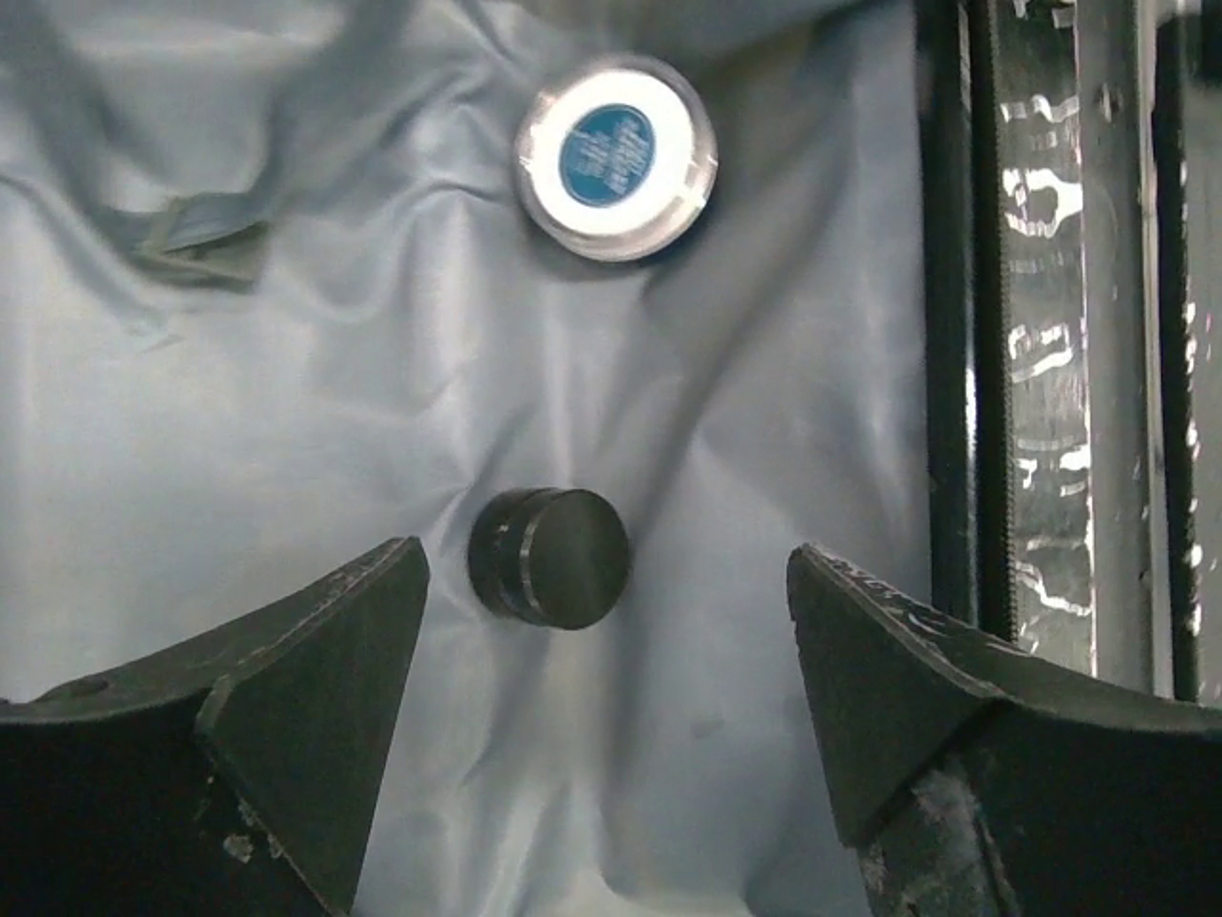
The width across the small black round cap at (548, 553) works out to 0.054 m.
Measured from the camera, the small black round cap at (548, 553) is 0.231 m away.
